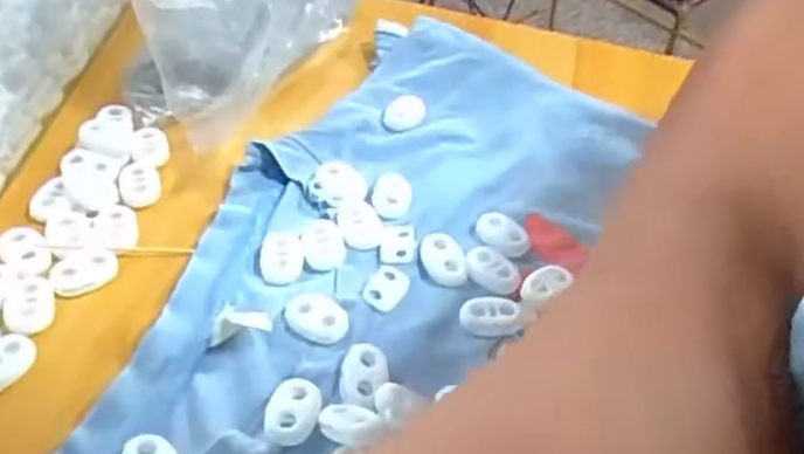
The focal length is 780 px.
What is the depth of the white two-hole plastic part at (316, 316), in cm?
26.3
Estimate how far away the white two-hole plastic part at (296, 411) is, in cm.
23.6
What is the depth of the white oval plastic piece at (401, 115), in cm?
35.2
